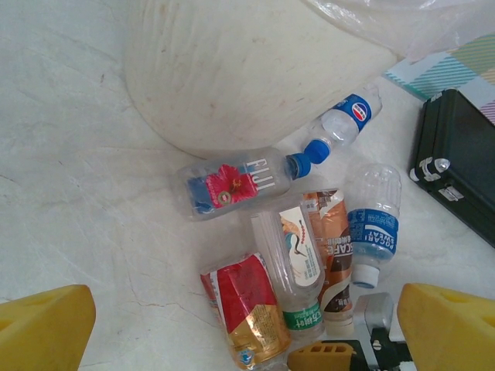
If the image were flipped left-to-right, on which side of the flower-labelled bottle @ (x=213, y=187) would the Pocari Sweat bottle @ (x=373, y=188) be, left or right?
left
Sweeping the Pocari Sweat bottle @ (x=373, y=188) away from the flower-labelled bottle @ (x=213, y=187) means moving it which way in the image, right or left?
right
